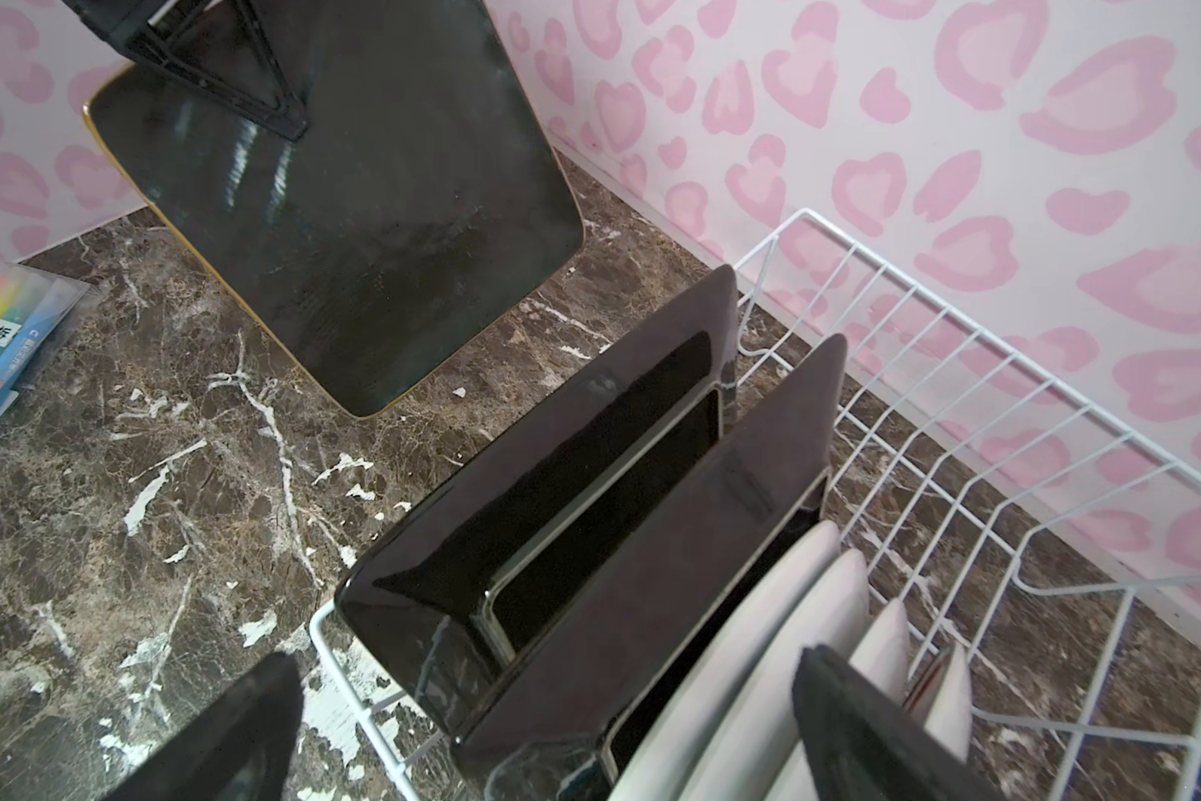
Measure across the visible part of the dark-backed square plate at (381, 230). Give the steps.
Physical span ≈ 20.7 cm
Opposite edges: (214, 271), (499, 44)
Apparent span = √((499 - 214)² + (271 - 44)²) = 364 px
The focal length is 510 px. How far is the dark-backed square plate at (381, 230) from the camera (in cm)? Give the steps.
Depth = focal length × physical span / apparent span = 510 × 20.7 / 364 = 29.0 cm
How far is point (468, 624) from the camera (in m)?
0.181
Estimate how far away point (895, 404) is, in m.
0.469
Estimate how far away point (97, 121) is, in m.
0.230
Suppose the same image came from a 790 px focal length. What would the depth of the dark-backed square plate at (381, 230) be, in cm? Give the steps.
Depth = focal length × physical span / apparent span = 790 × 20.7 / 364 = 44.9 cm
